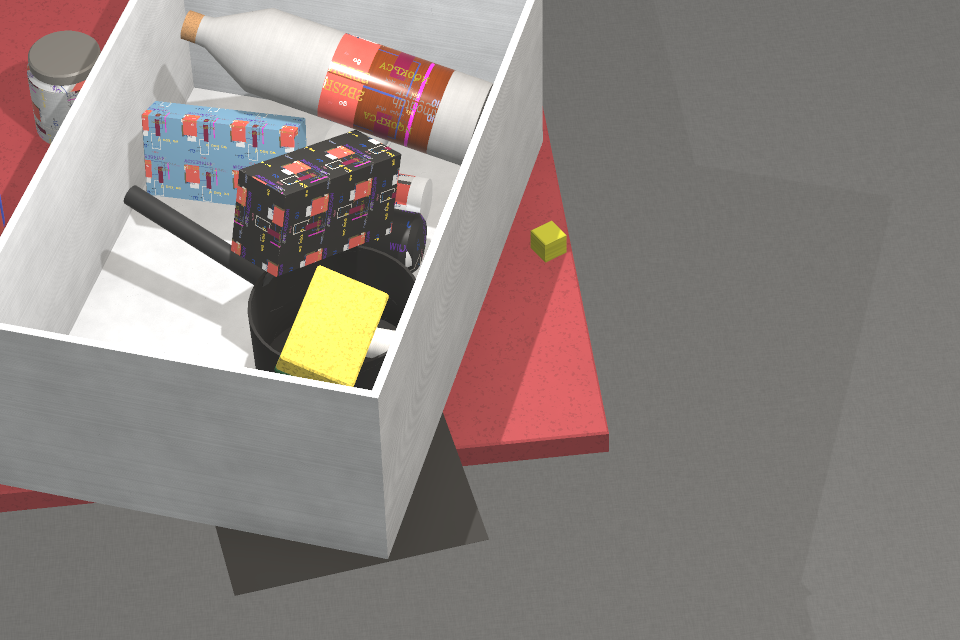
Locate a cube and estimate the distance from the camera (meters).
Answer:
(548, 241), 2.971 meters

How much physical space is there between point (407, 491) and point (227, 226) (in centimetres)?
43.1

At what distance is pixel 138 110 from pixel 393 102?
31.8 cm

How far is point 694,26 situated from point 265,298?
1798mm

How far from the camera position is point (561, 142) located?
4332 millimetres

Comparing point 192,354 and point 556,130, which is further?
point 556,130

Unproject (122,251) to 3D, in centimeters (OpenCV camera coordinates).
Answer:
(-37.0, -7.1, 300.5)

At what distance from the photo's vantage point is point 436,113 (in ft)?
9.323

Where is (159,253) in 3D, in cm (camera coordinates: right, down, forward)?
(-33.1, -6.9, 300.2)

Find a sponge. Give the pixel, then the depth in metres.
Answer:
(332, 329), 2.731 metres

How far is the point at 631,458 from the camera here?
12.750 ft

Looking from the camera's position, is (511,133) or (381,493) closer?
(381,493)

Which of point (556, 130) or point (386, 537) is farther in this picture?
point (556, 130)

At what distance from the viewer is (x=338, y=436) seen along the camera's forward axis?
2606mm

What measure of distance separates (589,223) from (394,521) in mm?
1550

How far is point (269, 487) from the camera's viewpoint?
2.683 metres

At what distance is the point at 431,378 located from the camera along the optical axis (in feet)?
9.069

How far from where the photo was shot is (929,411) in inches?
154.99

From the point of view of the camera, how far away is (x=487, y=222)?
2.899 meters
